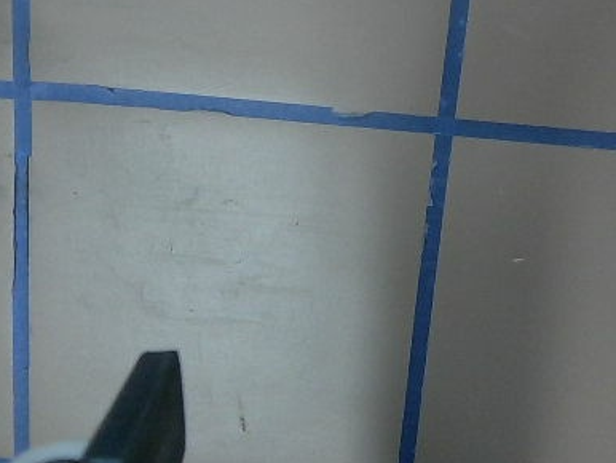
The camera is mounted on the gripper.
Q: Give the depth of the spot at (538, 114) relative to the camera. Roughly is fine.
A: around 40 cm
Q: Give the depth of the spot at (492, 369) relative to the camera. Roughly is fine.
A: around 44 cm
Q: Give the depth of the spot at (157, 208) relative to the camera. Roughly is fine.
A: around 44 cm
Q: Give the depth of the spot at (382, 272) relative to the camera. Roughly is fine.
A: around 43 cm
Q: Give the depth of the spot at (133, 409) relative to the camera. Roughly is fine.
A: around 12 cm
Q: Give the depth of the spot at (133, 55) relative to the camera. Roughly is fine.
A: around 41 cm
